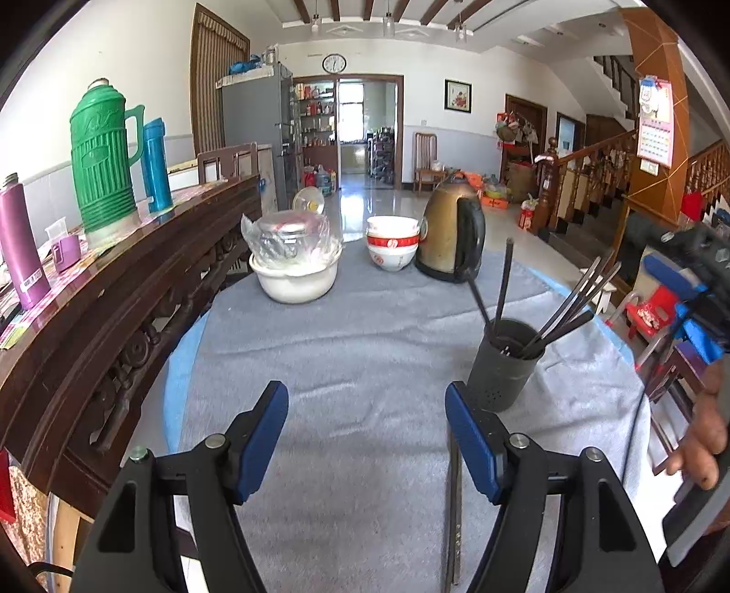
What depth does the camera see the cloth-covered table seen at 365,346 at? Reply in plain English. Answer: The cloth-covered table seen at 365,346 has a depth from the camera of 43.5 cm.
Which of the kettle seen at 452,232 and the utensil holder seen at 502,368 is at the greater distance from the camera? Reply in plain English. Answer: Of the kettle seen at 452,232 and the utensil holder seen at 502,368, the camera is farther from the kettle.
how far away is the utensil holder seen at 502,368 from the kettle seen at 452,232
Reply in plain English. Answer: The estimated distance from the utensil holder seen at 502,368 to the kettle seen at 452,232 is 34.2 cm.
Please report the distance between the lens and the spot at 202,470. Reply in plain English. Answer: In camera coordinates, the spot at 202,470 has a depth of 5.8 cm.
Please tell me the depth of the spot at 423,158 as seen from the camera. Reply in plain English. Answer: The picture puts the spot at 423,158 at a depth of 394.5 cm.
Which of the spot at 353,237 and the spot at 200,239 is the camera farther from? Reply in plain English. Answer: Out of the spot at 353,237 and the spot at 200,239, the one further from the camera is the spot at 353,237.
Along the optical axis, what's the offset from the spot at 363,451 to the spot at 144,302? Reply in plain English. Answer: Subtracting the depth of the spot at 363,451 from that of the spot at 144,302 gives 4.6 cm.
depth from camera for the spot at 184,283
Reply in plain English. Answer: The spot at 184,283 is at a depth of 46.2 cm.
